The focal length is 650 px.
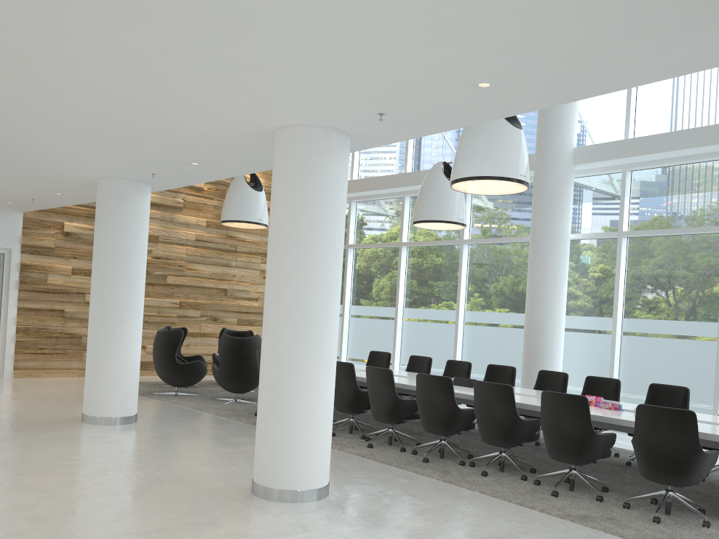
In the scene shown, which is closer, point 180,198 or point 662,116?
point 662,116

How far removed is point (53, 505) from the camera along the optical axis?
472 centimetres

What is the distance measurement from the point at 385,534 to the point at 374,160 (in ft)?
37.0

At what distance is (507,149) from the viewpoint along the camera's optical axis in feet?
22.8

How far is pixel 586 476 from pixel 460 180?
10.8ft

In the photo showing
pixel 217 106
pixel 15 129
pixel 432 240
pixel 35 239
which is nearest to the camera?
pixel 217 106

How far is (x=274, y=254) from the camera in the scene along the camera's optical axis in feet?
17.7

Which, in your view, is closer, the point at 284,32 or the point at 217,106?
the point at 284,32

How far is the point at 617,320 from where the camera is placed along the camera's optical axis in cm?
1044

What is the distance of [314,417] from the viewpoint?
526 centimetres

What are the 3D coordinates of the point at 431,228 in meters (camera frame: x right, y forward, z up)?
(1.18, 10.73, 0.68)

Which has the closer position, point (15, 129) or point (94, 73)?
point (94, 73)

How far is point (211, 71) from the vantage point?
433 centimetres

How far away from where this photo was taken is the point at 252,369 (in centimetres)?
1034

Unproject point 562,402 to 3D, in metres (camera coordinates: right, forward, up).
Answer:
(1.87, 5.90, -1.23)

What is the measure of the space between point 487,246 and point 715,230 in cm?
413

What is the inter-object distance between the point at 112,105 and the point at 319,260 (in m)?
2.03

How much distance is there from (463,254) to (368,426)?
541 cm

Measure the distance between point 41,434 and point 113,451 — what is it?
1191 mm

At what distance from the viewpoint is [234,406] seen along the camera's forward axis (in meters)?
10.1

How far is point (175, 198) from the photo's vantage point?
14135 mm

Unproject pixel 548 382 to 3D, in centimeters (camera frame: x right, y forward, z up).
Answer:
(262, 886, -157)

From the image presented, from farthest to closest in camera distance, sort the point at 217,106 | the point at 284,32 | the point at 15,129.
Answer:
the point at 15,129 > the point at 217,106 > the point at 284,32
